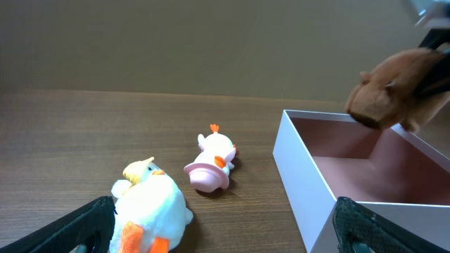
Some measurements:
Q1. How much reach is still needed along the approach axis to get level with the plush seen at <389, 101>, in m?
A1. approx. 0.164 m

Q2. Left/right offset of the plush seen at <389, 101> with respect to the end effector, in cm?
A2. right by 17.9 cm

